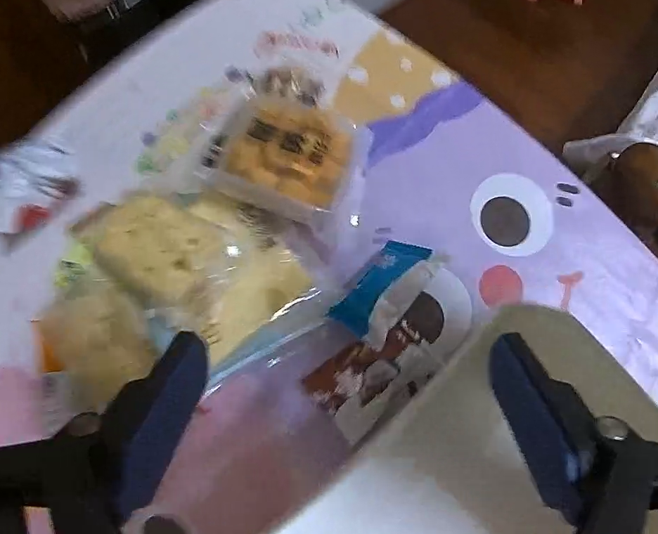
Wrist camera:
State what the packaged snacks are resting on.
The packaged snacks are resting on a surface printed with colourful cartoon designs.
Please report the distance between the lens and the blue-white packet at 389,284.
268 mm
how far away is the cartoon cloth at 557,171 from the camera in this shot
314 mm
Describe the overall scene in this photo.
Several packaged snacks are gathered on a surface with a colourful cartoon print, including clear packs of pale tan food and smaller printed wrappers. Two dark gripper fingers reach in from the bottom, and a pale container with rounded corners sits at the lower right. A dark brown floor shows beyond the surface.
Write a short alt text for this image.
A robot gripper hovers over assorted wrapped snacks and a pale container on a cartoon-patterned surface.
